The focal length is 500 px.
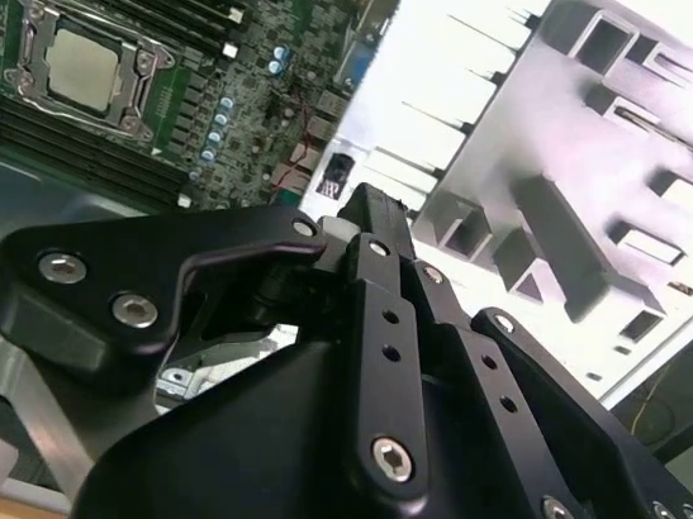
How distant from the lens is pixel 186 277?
0.286 feet

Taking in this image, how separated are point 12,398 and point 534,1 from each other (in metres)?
0.343

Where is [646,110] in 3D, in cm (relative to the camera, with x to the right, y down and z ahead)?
(19.5, -9.7, 32.2)

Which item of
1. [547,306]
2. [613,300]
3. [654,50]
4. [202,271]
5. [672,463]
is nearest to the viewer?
[202,271]

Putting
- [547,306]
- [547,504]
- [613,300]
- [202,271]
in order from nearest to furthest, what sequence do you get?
[547,504]
[202,271]
[613,300]
[547,306]

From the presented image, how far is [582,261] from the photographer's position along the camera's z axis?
289 mm

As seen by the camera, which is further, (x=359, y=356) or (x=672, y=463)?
(x=672, y=463)

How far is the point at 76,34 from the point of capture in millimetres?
303

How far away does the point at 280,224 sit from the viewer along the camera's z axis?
0.113 metres

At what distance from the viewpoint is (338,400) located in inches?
3.11

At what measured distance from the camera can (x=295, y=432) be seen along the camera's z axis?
72 millimetres

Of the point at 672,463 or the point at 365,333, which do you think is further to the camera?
the point at 672,463

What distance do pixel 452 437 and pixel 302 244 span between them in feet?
0.165

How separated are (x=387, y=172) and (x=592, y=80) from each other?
0.152 meters

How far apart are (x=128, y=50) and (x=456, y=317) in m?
0.291

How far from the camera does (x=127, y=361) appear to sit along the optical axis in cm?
6.9

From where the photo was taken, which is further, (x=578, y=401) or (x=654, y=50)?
(x=654, y=50)

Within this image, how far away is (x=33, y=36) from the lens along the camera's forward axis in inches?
12.04

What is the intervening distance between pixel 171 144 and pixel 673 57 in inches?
12.81

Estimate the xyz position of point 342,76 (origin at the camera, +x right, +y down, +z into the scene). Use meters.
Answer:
(-0.002, -0.080, 0.217)

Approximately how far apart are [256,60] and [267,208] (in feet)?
0.776

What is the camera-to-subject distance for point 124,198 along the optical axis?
1.226 feet

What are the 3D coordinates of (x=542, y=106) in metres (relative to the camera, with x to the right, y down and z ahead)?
(0.135, -0.105, 0.342)
